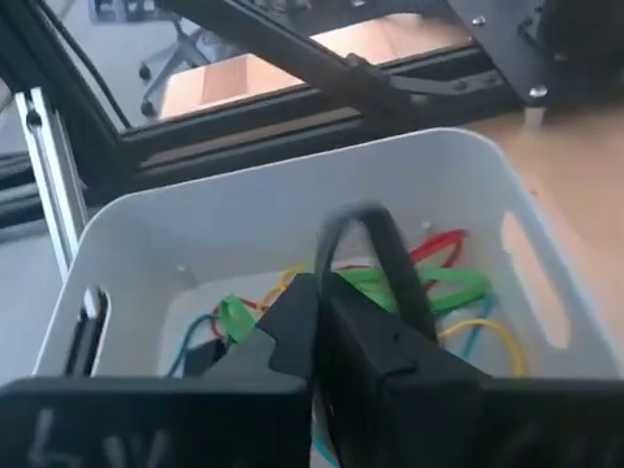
**Question:** Camera distance of point (480, 394) in centimetres? Leave out the unit.
**Answer:** 4

**Question:** Camera distance of the pale grey-white shallow plastic bin located at (451, 182) in centimetres? Leave out the unit.
**Answer:** 21

**Question:** Camera distance of point (515, 134) in centimetres? Leave out the unit.
**Answer:** 30

**Question:** Camera distance of point (181, 248) in centimetres? Leave out the unit.
**Answer:** 23

**Question:** Camera distance of point (86, 267) in centimetres? Leave out the unit.
**Answer:** 19

**Question:** Camera distance of point (8, 269) in centimetres? Leave out the unit.
**Answer:** 31

**Question:** Checking: how far is point (524, 298) from my camera right now in centimetres? Leave out the unit.
**Answer:** 18

**Question:** What depth does the camera see point (258, 68) at in centimetres? Leave out the unit.
**Answer:** 42

